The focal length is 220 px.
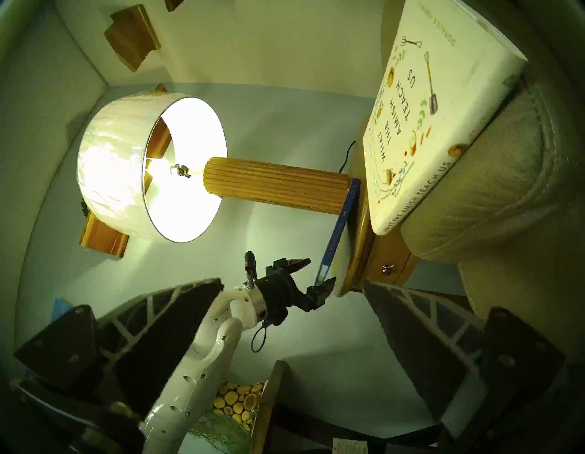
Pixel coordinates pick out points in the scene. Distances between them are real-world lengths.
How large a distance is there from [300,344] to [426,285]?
1.869 feet

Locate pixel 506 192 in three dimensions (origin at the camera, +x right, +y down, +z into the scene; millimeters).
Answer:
(111, -15, 95)

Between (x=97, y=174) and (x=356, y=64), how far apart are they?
1196 mm

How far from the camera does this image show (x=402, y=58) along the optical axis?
6.08 inches

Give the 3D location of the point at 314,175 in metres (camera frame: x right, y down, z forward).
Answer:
(0.070, -0.131, 0.612)

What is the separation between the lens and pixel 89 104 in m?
1.334

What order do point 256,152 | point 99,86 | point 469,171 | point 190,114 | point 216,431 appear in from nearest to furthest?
1. point 469,171
2. point 216,431
3. point 190,114
4. point 256,152
5. point 99,86

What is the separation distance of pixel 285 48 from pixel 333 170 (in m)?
0.676

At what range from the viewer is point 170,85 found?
4.474 feet

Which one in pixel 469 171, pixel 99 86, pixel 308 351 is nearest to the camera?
pixel 469 171

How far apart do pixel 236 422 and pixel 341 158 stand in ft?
3.736

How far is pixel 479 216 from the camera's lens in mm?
122

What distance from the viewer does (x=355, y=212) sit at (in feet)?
1.497

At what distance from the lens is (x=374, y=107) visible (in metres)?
0.230

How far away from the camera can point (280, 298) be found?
410 millimetres

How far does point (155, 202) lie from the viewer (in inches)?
41.80

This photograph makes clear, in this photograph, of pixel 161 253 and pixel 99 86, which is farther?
pixel 99 86

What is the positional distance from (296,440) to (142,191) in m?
0.978

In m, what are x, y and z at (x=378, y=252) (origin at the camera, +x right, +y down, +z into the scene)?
(0.172, 0.059, 0.421)

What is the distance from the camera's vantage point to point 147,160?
0.694 m

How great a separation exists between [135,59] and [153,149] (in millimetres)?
529

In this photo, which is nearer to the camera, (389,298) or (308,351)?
(389,298)

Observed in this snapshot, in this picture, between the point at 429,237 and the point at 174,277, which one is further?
the point at 174,277
